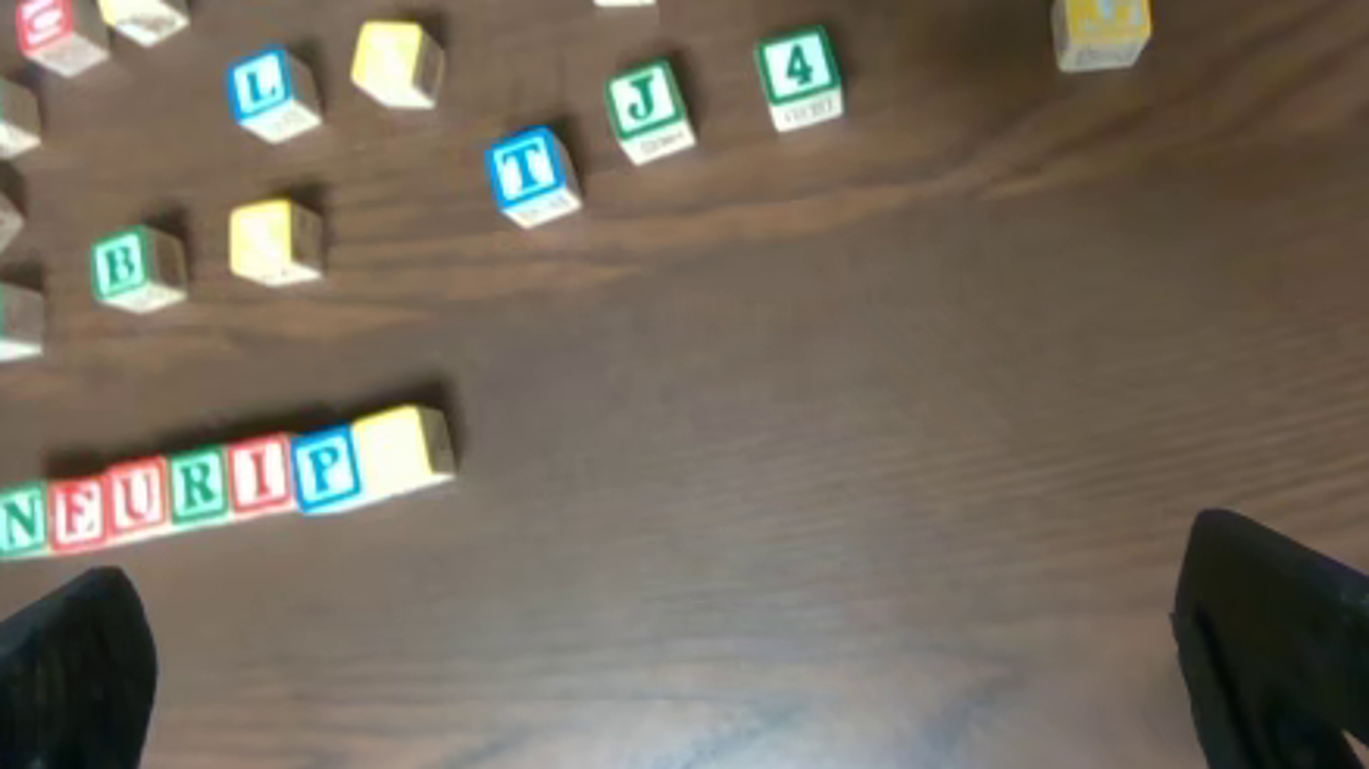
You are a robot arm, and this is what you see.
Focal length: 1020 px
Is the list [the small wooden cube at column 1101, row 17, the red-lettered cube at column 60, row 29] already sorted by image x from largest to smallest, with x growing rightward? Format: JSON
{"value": "yes"}
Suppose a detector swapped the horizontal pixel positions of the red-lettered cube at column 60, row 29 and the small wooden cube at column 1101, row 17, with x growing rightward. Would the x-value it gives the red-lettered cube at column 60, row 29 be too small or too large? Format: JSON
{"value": "too large"}
